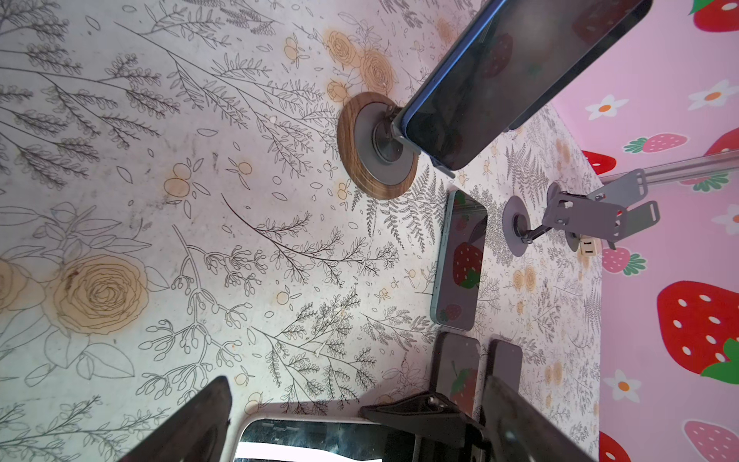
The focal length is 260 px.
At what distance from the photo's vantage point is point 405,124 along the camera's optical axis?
0.17 metres

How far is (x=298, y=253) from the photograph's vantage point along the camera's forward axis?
0.20m

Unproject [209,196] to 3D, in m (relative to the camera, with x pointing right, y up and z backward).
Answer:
(-0.096, 0.027, -0.167)

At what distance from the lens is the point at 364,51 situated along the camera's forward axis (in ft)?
0.81

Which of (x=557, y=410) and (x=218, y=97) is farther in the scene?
(x=557, y=410)

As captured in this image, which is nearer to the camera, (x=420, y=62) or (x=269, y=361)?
(x=269, y=361)

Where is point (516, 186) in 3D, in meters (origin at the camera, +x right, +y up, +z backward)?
(0.249, 0.083, -0.407)

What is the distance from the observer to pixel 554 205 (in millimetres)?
347

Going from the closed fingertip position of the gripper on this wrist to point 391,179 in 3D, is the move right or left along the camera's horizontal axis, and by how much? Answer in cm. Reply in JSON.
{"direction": "right", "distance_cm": 3.1}

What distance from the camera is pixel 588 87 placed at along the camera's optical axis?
0.51 m

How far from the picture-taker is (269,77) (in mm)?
193

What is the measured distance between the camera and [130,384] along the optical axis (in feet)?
0.46

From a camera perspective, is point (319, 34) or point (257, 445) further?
point (319, 34)

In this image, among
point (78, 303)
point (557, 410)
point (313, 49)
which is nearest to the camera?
point (78, 303)

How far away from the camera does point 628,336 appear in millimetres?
612

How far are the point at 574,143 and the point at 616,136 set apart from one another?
4.64 inches

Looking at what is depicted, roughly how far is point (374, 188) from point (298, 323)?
12.5 cm

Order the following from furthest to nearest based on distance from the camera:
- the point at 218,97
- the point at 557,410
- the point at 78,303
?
the point at 557,410 → the point at 218,97 → the point at 78,303

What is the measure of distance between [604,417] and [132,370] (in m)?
0.90

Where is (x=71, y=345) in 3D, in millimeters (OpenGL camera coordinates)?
(-144, -48, -129)

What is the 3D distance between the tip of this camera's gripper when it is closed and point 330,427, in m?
0.14

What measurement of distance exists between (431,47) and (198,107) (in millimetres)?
269

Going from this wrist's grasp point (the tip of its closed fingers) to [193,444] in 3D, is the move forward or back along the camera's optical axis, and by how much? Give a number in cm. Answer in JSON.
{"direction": "back", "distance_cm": 2.2}

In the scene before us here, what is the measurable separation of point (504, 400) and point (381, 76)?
10.55 inches

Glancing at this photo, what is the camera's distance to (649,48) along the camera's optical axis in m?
0.43

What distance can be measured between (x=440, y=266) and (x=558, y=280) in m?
0.35

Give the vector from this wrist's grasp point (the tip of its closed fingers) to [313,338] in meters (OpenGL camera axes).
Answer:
(-0.034, -0.020, -0.108)
